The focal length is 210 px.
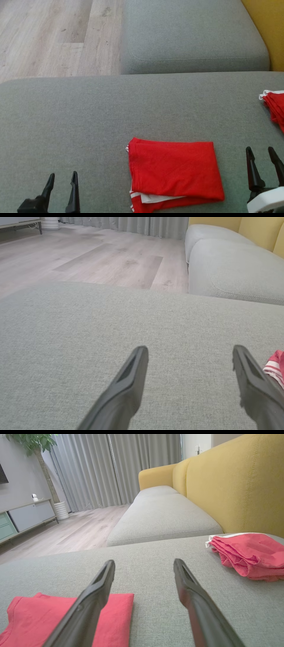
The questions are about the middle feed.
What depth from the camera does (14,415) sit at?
212mm

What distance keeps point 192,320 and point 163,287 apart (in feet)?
4.11

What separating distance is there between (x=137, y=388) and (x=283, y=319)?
391 millimetres

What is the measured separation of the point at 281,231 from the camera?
1.38 m

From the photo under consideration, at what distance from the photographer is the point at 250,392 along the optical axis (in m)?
0.07

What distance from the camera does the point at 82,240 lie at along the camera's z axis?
2.76 metres

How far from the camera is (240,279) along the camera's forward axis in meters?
0.68

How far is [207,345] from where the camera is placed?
0.29 metres

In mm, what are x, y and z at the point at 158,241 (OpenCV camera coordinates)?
(251, -1208, 3226)

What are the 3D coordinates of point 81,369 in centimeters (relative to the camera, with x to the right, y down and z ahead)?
(-6.6, 5.2, 25.7)

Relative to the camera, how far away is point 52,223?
3133 mm

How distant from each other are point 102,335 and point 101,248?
2.37 meters

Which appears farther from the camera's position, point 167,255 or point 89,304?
point 167,255

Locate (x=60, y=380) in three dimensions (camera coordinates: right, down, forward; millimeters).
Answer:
(-85, 61, 244)

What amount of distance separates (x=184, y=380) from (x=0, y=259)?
80.30 inches

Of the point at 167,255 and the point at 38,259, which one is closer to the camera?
the point at 38,259

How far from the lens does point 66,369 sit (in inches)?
10.14

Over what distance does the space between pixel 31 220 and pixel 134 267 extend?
146.5 centimetres

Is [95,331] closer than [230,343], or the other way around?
[230,343]

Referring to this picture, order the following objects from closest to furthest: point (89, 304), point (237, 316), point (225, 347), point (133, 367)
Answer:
point (133, 367), point (225, 347), point (237, 316), point (89, 304)

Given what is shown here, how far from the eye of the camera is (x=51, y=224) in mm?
3135

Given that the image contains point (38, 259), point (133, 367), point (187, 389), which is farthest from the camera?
point (38, 259)

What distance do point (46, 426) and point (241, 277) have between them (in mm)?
696
